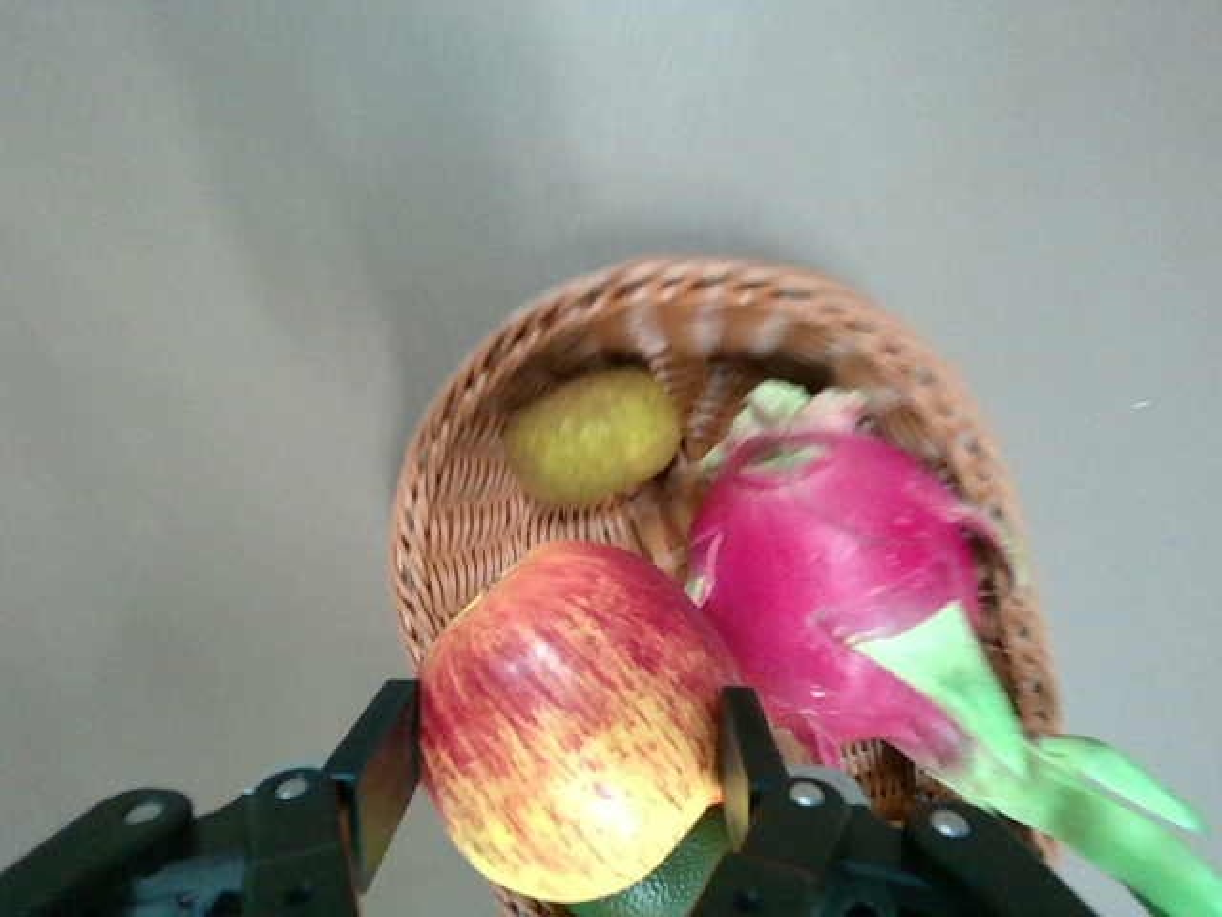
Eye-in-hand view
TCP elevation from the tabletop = 18.9 cm
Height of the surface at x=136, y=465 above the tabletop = 0.0 cm
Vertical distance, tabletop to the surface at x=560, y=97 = 0.0 cm
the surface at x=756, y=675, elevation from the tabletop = 10.1 cm
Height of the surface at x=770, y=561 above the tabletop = 9.7 cm
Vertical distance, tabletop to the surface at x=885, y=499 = 9.6 cm
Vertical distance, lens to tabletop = 34.0 cm
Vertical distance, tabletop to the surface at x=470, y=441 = 4.9 cm
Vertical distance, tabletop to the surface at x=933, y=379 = 6.5 cm
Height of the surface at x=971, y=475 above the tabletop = 6.9 cm
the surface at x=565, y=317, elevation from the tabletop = 6.4 cm
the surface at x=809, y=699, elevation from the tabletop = 11.0 cm
